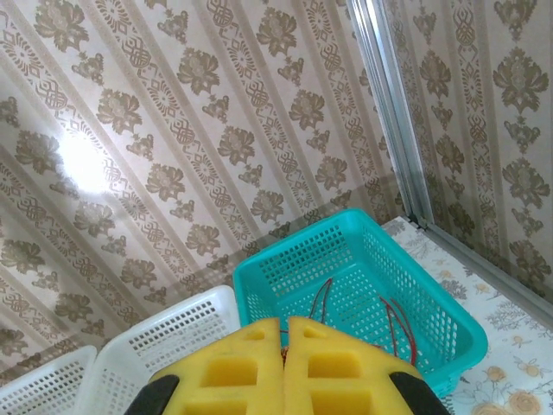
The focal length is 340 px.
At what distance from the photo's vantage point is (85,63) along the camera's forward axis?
49.3cm

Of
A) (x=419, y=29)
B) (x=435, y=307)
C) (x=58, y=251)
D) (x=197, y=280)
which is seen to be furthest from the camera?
(x=197, y=280)

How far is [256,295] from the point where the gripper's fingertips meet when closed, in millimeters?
528

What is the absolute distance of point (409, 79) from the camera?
555 mm

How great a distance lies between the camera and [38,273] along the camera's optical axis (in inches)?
23.72

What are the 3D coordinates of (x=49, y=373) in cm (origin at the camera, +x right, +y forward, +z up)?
(-41.8, 60.8, -30.2)

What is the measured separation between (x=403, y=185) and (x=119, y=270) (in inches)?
23.22

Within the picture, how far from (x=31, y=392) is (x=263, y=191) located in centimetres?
56.4

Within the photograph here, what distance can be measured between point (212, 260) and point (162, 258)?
9.6 centimetres

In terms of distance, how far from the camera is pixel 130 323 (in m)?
0.691

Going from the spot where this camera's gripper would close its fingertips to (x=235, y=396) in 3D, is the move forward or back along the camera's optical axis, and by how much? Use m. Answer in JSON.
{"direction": "back", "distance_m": 0.035}

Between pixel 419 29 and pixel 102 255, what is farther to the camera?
pixel 102 255

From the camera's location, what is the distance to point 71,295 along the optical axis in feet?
2.083

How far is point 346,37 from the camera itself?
1.862 feet

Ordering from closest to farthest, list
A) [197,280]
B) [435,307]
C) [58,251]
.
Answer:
[435,307] < [58,251] < [197,280]

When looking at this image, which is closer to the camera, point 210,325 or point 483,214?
point 483,214

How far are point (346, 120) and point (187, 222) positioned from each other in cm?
35.2

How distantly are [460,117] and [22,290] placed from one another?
792 mm

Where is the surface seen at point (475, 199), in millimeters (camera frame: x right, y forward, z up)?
(320, 545, 13)

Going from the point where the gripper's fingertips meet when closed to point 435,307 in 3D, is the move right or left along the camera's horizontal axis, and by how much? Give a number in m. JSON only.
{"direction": "right", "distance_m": 0.194}

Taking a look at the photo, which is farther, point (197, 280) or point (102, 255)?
point (197, 280)

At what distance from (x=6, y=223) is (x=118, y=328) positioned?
288mm

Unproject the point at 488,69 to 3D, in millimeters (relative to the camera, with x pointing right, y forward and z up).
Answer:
(248, 394, 163)

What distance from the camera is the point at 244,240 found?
2.229 feet

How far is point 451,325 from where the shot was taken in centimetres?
39.2

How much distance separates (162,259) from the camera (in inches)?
25.66

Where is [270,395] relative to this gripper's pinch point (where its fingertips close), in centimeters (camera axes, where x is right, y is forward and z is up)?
(-0.3, -3.6, 0.3)
